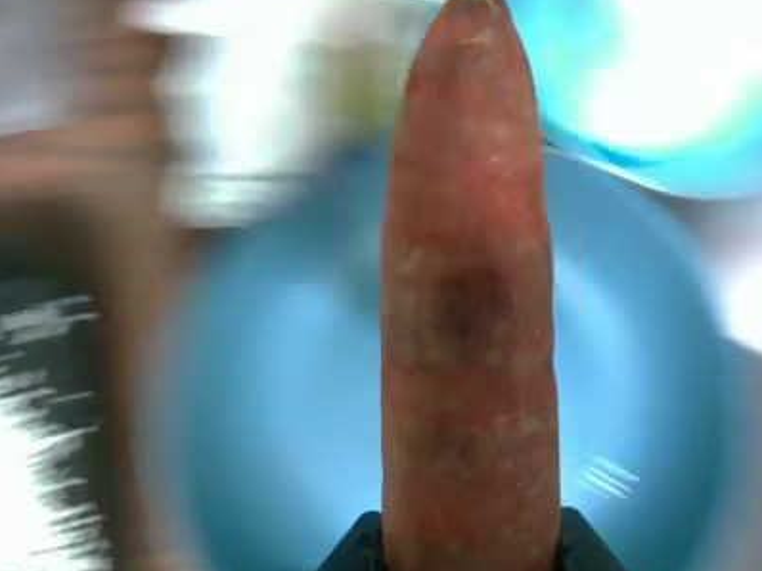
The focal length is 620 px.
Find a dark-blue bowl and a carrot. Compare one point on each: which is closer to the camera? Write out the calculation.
Dark-blue bowl: at (261, 474), depth ≈ 24.1 cm
Carrot: at (466, 313), depth ≈ 7.3 cm
Compare the depths: 7.3 < 24.1
Closer: carrot
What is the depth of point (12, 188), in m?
0.243
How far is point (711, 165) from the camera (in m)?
0.235
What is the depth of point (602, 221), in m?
0.234
